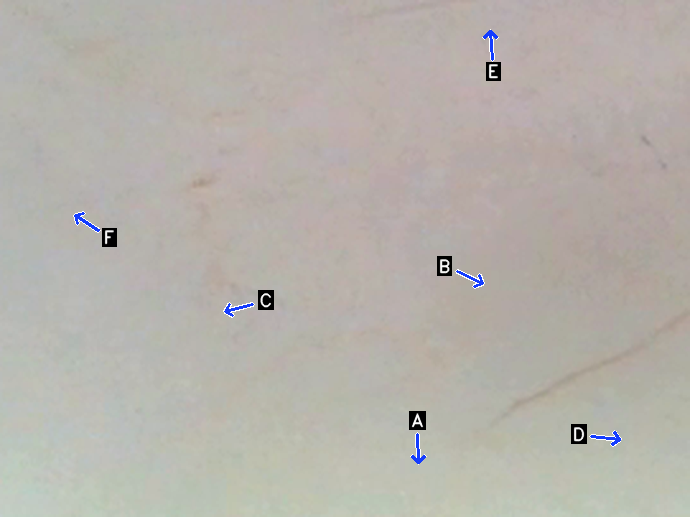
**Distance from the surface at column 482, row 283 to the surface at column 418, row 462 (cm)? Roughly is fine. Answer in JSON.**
{"value_cm": 2}

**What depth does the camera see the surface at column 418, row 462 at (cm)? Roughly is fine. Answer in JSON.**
{"value_cm": 11}

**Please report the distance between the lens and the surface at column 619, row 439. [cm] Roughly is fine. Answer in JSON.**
{"value_cm": 11}

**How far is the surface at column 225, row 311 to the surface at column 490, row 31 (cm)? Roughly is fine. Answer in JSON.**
{"value_cm": 4}

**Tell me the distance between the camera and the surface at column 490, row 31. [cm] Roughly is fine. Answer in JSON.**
{"value_cm": 11}

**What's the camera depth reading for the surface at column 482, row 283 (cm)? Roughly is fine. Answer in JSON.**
{"value_cm": 11}

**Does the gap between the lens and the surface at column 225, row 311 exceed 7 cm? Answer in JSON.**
{"value": true}

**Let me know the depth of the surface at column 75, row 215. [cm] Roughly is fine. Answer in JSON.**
{"value_cm": 12}

